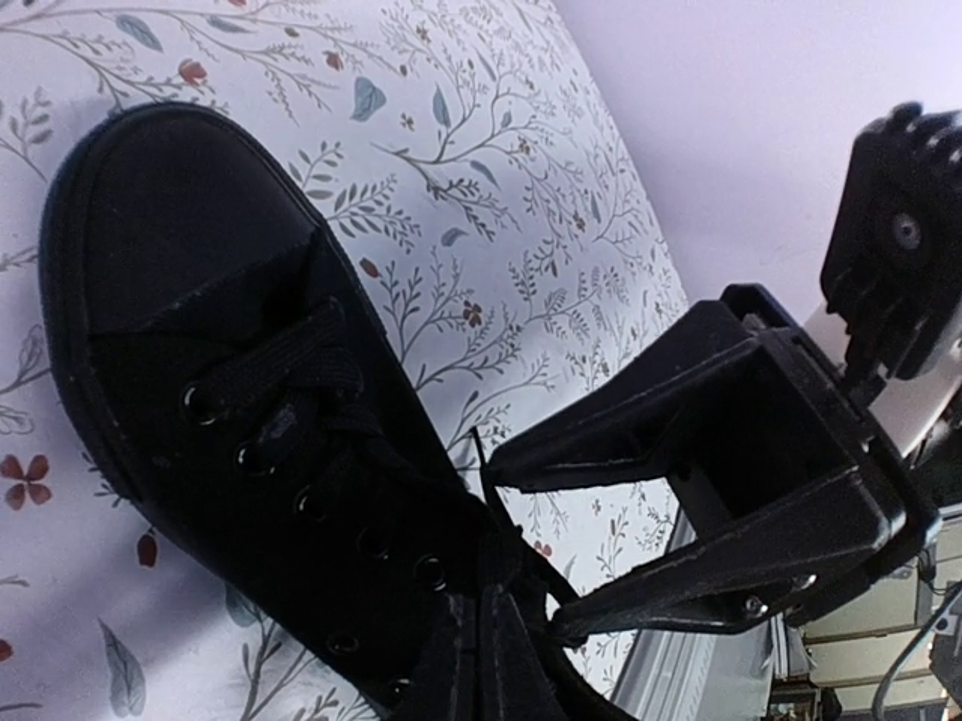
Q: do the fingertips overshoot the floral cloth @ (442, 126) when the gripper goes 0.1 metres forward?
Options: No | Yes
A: No
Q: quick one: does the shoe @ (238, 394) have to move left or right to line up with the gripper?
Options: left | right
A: right
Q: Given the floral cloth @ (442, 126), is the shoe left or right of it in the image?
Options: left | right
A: left
